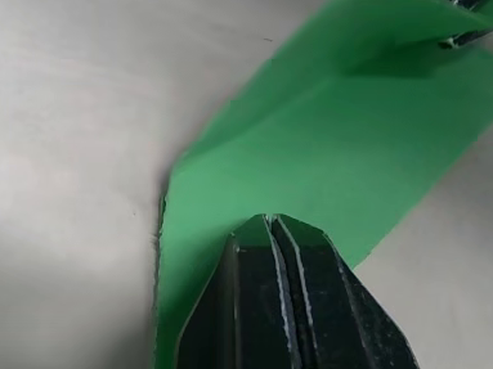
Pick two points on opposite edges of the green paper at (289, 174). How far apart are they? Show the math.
Physical size ≈ 4.5 cm
Endpoints: (222, 111), (370, 250)
Apparent size = √((370 - 222)² + (250 - 111)²) = 203 px
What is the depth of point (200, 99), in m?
0.12
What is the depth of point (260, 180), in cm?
11.1
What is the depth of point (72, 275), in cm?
8.9
